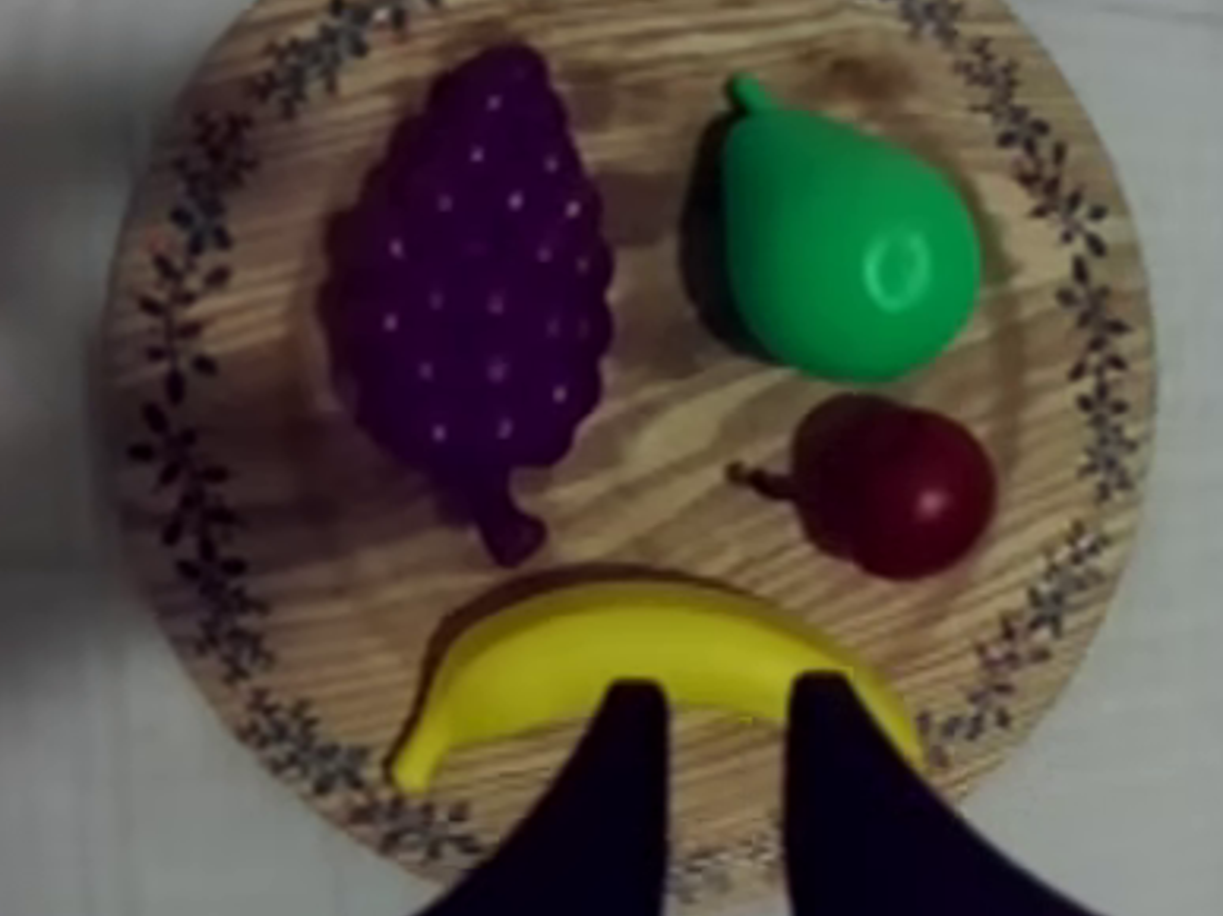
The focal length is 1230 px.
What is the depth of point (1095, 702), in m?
0.41
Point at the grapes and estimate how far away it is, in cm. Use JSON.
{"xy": [469, 285], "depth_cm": 30.8}
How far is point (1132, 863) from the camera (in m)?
0.41
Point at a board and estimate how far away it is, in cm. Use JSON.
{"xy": [652, 488], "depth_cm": 36.7}
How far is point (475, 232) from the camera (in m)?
0.31
